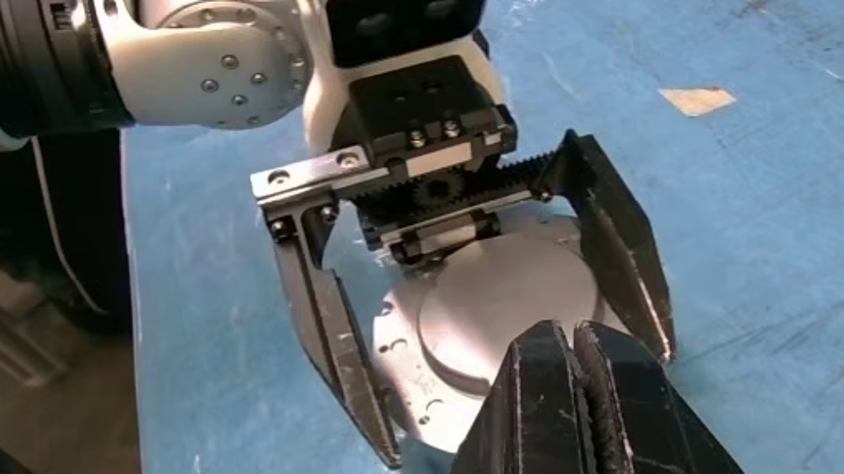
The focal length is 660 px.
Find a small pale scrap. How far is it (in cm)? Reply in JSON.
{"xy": [690, 101], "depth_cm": 30.5}
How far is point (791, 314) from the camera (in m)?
0.22
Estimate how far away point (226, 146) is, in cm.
35.9
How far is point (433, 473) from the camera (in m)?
0.21
